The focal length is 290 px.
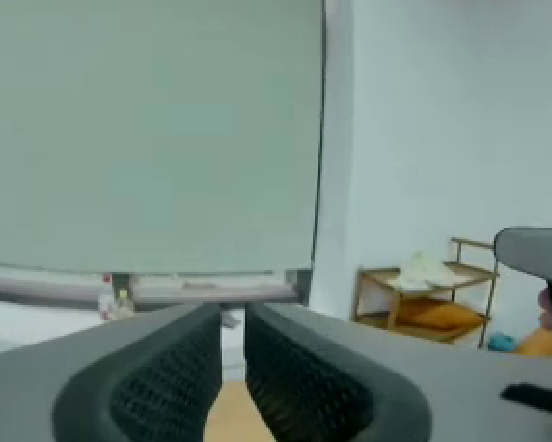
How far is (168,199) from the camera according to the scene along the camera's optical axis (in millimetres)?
1357

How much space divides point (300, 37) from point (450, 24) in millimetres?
1145

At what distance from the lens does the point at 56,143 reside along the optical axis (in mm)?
1099

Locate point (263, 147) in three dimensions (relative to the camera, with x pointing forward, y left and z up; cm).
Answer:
(150.7, 6.3, 38.7)

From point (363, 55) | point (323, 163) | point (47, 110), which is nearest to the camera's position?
point (47, 110)

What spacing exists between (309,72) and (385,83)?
1.407 ft

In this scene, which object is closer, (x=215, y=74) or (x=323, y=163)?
(x=215, y=74)

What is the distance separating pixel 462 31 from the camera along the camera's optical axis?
5.489ft

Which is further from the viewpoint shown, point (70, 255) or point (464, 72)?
point (464, 72)

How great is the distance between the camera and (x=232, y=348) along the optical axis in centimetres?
133.1

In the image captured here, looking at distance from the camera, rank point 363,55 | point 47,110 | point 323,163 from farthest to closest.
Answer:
1. point 323,163
2. point 363,55
3. point 47,110

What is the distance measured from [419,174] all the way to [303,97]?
0.812 metres

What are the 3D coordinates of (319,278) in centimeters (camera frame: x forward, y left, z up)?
(167.9, -24.6, -32.9)

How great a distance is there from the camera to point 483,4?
1.602m

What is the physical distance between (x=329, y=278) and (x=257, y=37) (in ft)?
4.502

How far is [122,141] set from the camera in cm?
121.9

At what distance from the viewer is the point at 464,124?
176.1 centimetres

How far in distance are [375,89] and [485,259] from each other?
4.353 ft

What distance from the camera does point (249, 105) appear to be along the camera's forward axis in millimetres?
1435

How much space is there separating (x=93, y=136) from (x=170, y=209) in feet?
1.700

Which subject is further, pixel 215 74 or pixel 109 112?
pixel 215 74

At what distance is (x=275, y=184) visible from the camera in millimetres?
1569

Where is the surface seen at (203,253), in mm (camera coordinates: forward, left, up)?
(1473, 365, -174)
